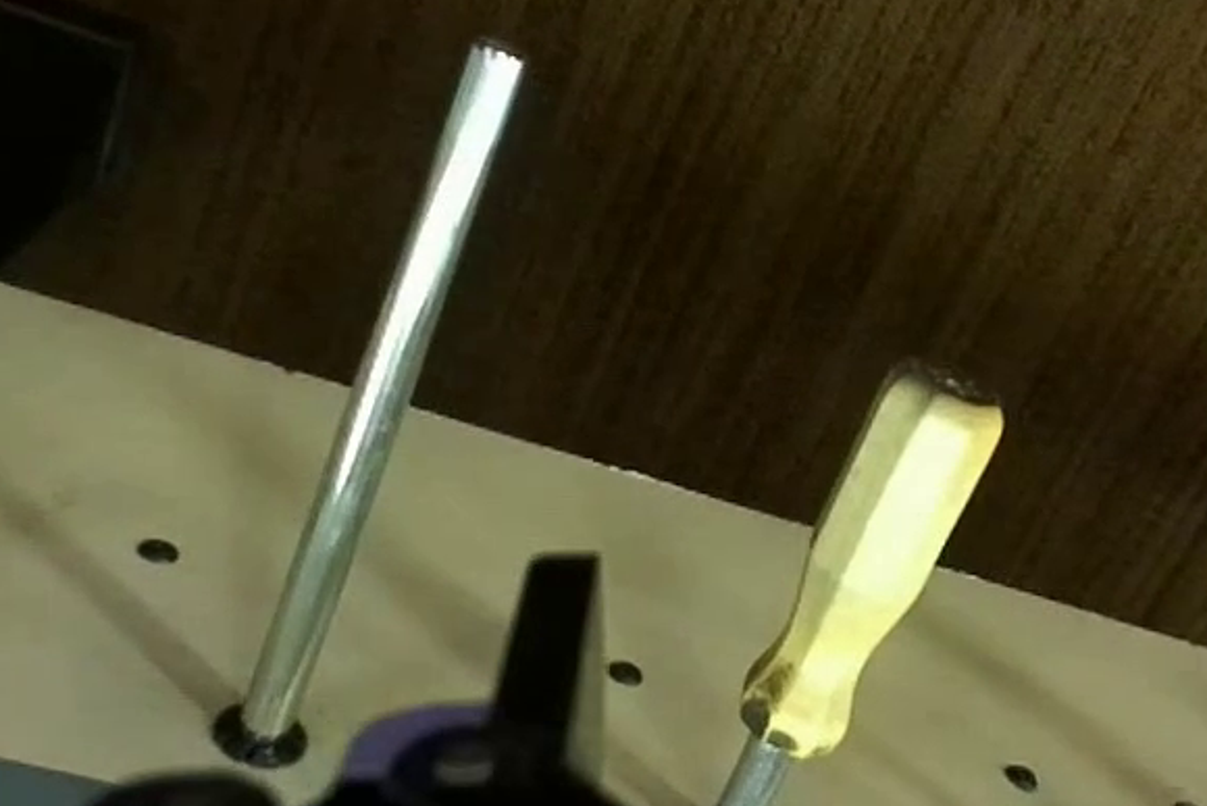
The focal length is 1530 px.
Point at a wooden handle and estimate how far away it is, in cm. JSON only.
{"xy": [935, 423], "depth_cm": 41.2}
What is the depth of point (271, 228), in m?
1.220
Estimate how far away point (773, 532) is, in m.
0.713
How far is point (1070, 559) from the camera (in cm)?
147.2
